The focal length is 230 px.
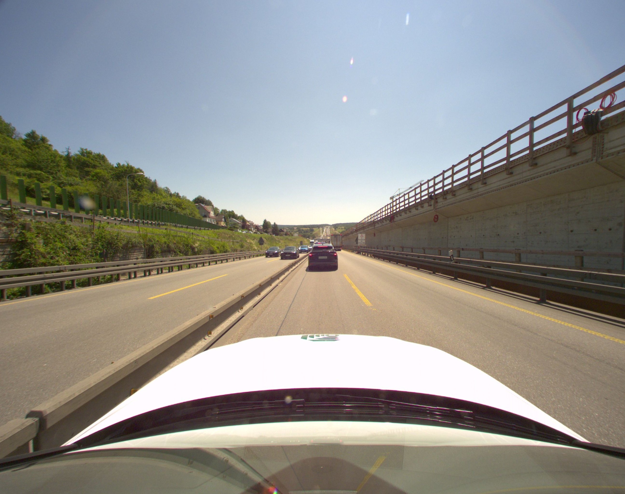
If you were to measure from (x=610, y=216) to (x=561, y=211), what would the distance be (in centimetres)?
160

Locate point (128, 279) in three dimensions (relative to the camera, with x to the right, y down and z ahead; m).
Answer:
(-9.25, 1.66, 11.46)

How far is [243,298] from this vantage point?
5357 millimetres

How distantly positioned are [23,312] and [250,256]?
26.7 meters

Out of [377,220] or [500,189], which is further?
[377,220]

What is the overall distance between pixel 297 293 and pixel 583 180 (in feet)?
34.0

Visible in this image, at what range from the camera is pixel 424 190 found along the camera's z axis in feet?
61.1

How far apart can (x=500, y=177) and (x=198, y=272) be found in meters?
16.8

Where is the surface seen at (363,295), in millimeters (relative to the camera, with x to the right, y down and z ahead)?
(1366, 1464, 6929)

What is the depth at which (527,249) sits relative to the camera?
1057cm

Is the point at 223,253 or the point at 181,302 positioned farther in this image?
the point at 223,253

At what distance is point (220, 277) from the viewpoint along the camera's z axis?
11.8 metres

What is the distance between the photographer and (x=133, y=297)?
7.17 metres

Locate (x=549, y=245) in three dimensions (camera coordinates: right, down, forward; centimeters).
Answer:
(948, -1, 955)

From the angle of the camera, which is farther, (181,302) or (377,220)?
(377,220)

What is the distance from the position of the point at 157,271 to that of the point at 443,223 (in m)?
19.7

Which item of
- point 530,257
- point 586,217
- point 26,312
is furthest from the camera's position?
point 530,257

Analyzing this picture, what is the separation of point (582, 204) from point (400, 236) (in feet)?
63.7

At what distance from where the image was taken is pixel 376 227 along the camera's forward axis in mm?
36169

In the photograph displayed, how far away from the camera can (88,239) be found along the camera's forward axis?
11146 millimetres

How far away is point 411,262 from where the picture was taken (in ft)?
56.0

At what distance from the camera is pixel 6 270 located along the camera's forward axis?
7.86 metres

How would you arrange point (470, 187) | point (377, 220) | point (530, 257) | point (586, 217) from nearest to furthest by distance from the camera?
point (586, 217), point (530, 257), point (470, 187), point (377, 220)
